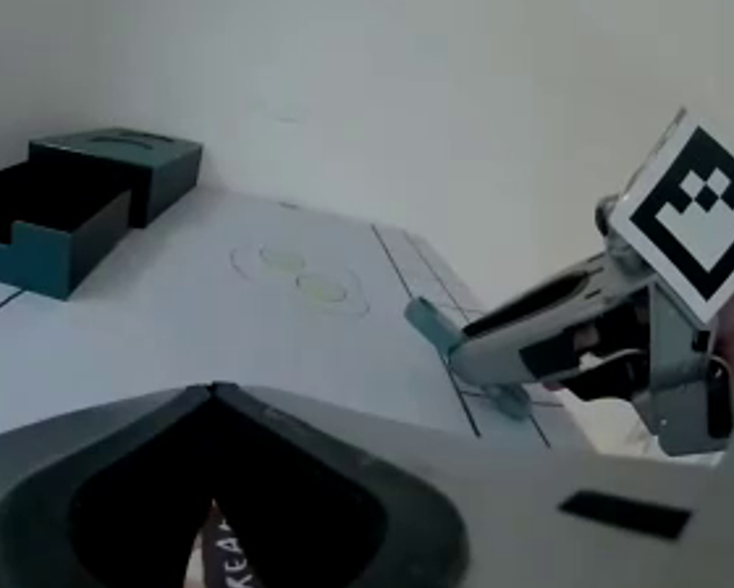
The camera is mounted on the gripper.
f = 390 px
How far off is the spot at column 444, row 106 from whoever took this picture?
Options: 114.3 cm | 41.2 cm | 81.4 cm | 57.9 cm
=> 57.9 cm
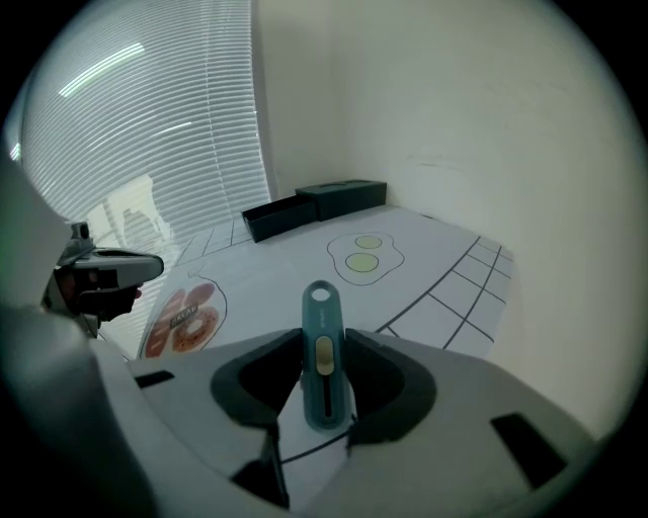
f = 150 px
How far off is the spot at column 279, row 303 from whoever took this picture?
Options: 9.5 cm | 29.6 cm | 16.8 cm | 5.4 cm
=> 16.8 cm
